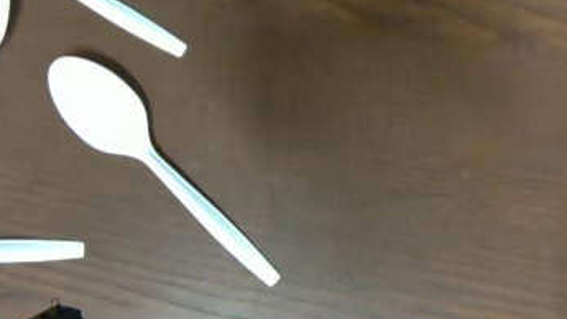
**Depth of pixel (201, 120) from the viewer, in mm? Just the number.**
309

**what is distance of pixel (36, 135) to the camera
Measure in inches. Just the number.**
12.2

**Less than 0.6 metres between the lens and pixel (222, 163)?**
Yes.

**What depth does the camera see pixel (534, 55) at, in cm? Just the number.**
31.0

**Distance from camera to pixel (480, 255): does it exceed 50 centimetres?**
No.

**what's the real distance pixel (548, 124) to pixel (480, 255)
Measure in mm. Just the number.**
89

